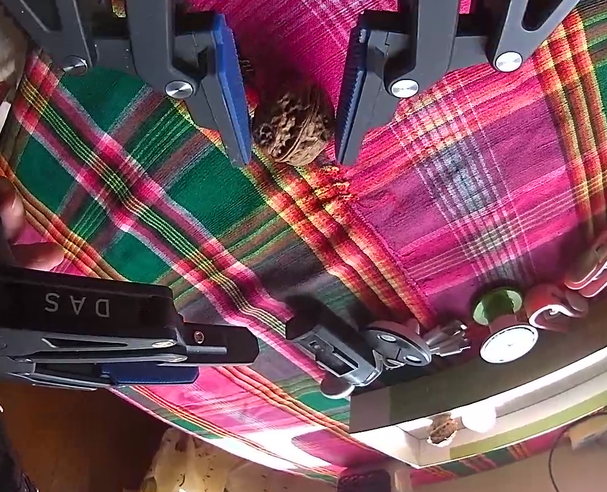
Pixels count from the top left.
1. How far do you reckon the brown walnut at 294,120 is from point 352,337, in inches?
Approx. 5.6 inches
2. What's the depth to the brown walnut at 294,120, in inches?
Approx. 4.2 inches
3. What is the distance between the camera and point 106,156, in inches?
Approx. 5.8 inches
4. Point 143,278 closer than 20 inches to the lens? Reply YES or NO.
YES
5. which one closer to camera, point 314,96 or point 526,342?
Point 314,96
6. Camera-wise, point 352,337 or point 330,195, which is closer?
Point 330,195
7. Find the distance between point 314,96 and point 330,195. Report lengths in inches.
Approx. 2.1 inches
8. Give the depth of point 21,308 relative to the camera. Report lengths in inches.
Approx. 2.9 inches
